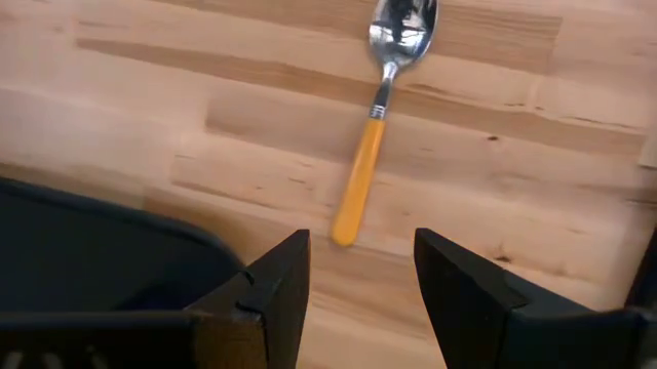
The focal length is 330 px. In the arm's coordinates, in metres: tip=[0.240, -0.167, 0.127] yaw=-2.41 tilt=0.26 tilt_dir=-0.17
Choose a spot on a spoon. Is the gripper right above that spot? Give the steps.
Spoon: at (382, 113)
Spot straight below the gripper: (381, 181)
Gap right in the picture ≈ 0.000 m
Gap up in the picture ≈ 0.050 m
Picture right, in the arm's axes = (cos(yaw), sin(yaw)) = (cos(-2.41), sin(-2.41)) = (-0.744, -0.668)
Picture up, in the arm's axes = (-sin(yaw), cos(yaw)) = (0.668, -0.744)
Move = gap right * picture right + gap up * picture up = 0.000 * (-0.744, -0.668) + 0.050 * (0.668, -0.744) = (0.033, -0.037) m
Goal = tip + move = (0.240, -0.167) + (0.033, -0.037) = (0.273, -0.204) m
Length of the move = sqrt(0.033^2 + (-0.037)^2) = 0.050 m
Lined up (within 0.02 m)? 0.050 >= 0.02, so no
